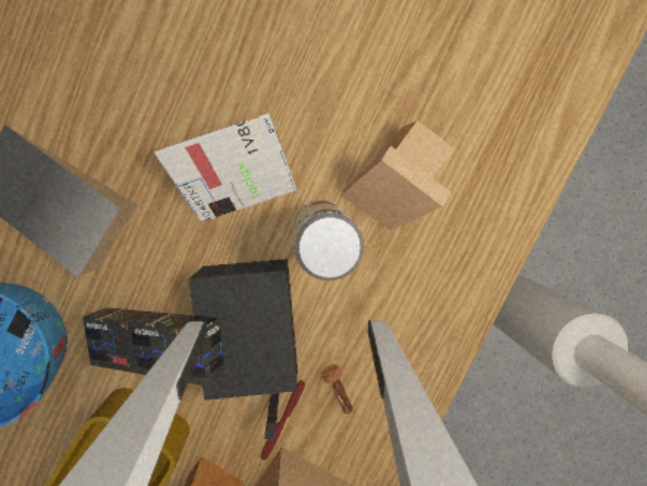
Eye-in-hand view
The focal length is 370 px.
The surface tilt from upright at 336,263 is 90°.
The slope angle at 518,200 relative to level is 0°.
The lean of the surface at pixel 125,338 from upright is 66°.
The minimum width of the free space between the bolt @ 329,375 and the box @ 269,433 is 5.2 cm.
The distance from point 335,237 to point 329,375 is 20.8 cm.
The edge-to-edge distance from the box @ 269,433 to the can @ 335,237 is 17.2 cm.
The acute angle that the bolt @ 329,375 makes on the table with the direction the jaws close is 67°.
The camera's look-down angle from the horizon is 79°.
